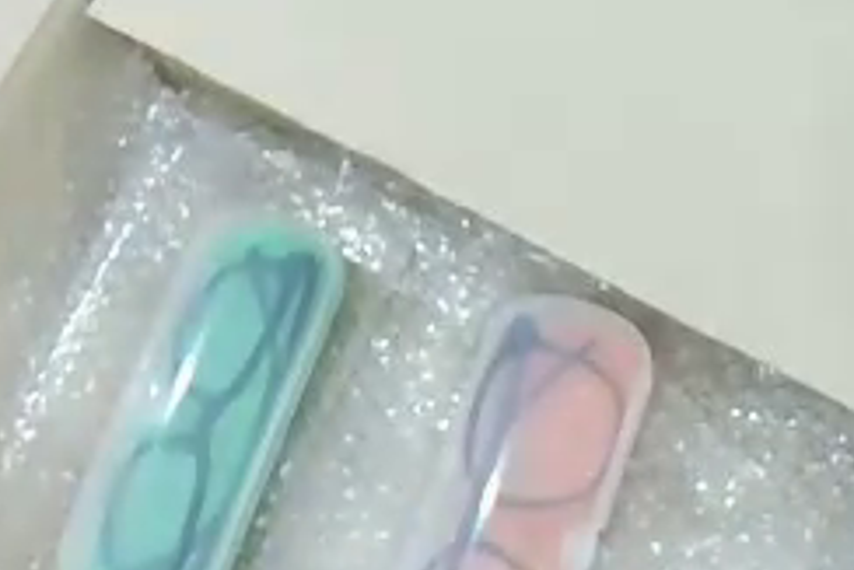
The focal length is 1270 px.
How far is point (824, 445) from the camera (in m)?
0.43
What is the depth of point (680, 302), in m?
0.38
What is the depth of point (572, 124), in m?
0.40
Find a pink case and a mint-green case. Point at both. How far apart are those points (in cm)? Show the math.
Pink case: at (523, 526), depth ≈ 44.7 cm
Mint-green case: at (201, 414), depth ≈ 44.8 cm
Difference across the image ≈ 12.4 cm
Depth difference = 44.8 - 44.7 = 0.1 cm
Total distance = √(difference across the image² + depth difference²) = √(12.4² + 0.1²) = 12.4 cm
